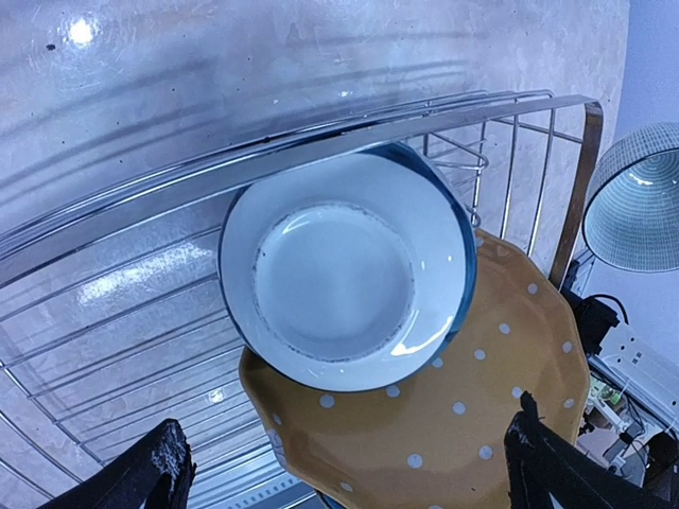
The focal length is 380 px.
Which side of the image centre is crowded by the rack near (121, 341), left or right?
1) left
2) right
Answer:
1) left
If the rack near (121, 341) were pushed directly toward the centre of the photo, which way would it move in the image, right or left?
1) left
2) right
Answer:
2) right
